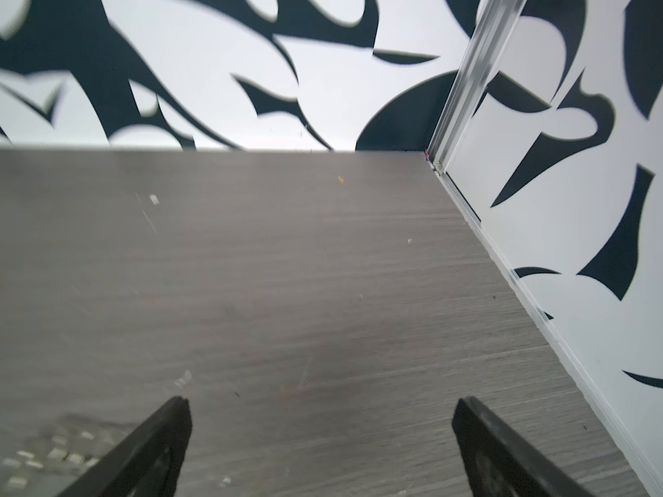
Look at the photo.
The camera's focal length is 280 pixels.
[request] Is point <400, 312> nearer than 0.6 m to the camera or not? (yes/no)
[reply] Yes.
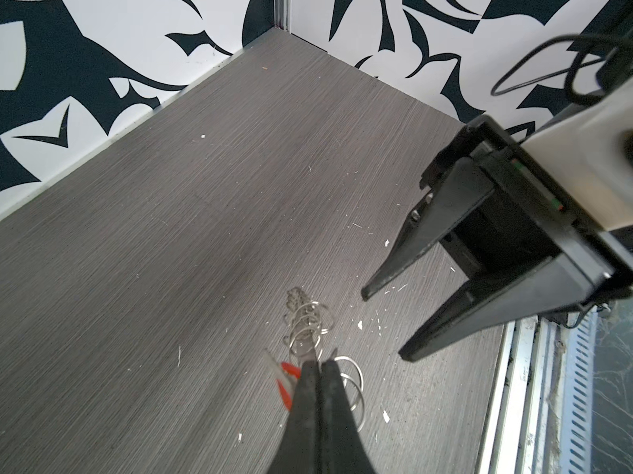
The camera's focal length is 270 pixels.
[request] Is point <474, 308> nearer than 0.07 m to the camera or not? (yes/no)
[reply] No.
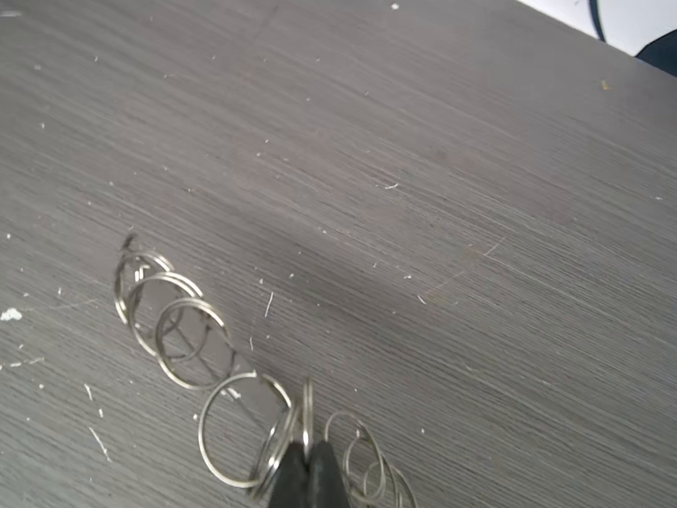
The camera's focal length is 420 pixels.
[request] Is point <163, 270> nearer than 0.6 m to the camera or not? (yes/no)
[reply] Yes.
